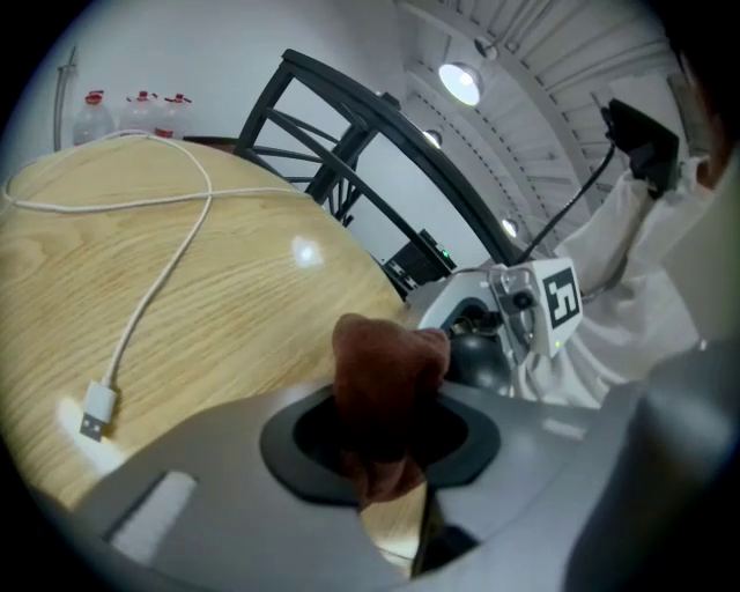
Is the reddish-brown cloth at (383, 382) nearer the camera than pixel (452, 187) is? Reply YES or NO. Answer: YES
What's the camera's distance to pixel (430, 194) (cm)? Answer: 338.2 centimeters from the camera.
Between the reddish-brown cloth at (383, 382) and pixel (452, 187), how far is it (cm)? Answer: They're about 55.9 centimeters apart.
